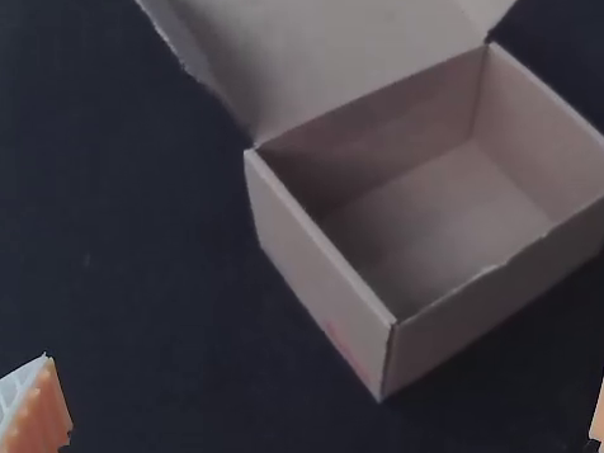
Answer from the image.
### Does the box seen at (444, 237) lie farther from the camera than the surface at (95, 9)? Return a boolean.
False

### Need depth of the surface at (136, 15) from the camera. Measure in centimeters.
58.8 cm

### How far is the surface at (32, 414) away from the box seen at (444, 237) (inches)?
13.6 in

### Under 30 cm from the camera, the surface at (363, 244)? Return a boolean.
False

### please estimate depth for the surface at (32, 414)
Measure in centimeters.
11.2 cm

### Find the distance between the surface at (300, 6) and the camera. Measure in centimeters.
39.3 cm

